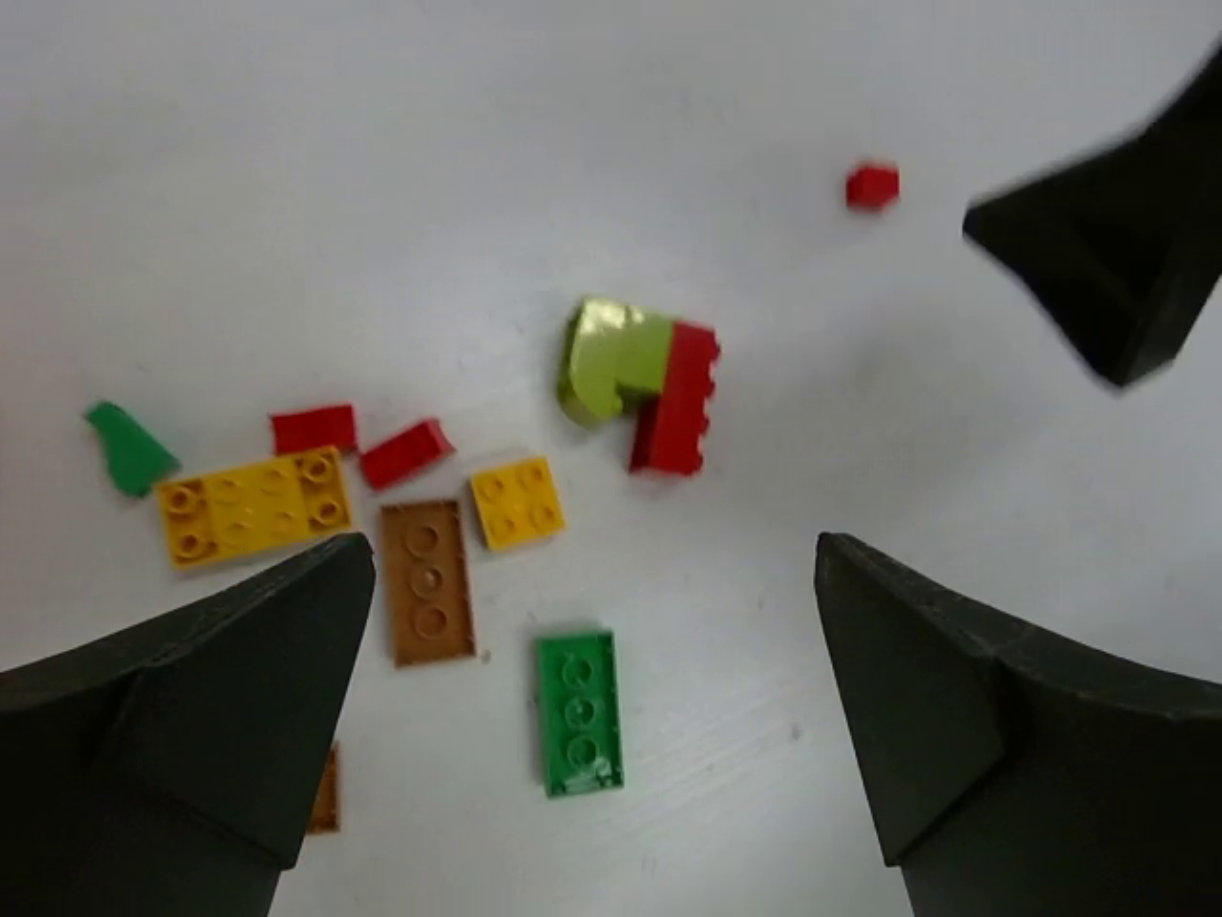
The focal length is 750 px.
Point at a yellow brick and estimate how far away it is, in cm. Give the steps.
Position in the image: (516, 495)
Endpoints: (507, 466), (528, 542)
Size in pixels = √((528 - 507)² + (542 - 466)²) = 79 px
Real size ≈ 3.1 cm
Distance = focal length × real size / size in pixels = 750 × 3.1 / 79 = 29.4 cm
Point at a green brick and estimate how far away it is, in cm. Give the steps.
Position in the image: (579, 698)
Endpoints: (573, 635), (585, 791)
Size in pixels = √((585 - 573)² + (791 - 635)²) = 156 px
Real size ≈ 6.4 cm
Distance = focal length × real size / size in pixels = 750 × 6.4 / 156 = 30.8 cm
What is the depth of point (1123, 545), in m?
0.393
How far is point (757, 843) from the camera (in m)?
0.327
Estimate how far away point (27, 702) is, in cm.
7.1
